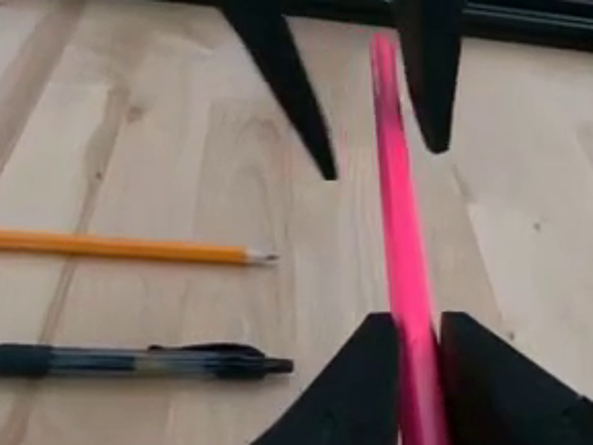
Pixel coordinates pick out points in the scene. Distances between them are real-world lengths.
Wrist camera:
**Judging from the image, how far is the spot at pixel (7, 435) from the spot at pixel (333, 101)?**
26.7 cm

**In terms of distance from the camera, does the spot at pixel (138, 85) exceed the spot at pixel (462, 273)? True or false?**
true

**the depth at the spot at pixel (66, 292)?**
27.9 cm

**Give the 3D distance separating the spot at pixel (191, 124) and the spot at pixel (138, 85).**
4.9 cm

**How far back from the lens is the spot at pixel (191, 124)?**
38.0 cm

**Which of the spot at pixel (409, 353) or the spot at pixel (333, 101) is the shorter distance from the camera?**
the spot at pixel (409, 353)

